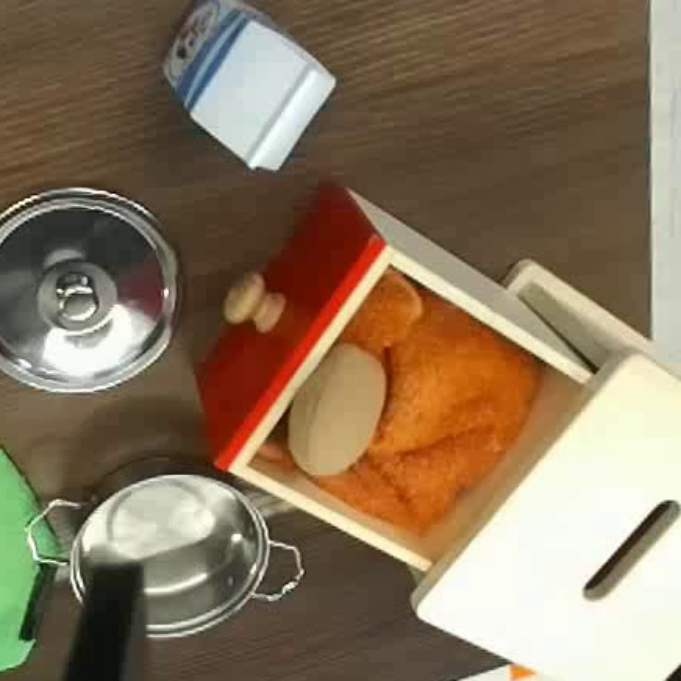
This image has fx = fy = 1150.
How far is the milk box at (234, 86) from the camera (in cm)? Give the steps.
True span: about 4.3 cm
Edges: (201, 128), (280, 30)
Span in the image = sqrt((280 - 201)^2 + (128 - 30)^2) = 126 px
Depth = focal length * true span / span in the image = 1150 * 4.3 / 126 = 39.2 cm
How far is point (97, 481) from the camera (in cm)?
56.1
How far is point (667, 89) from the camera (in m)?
1.34
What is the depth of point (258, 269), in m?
0.52
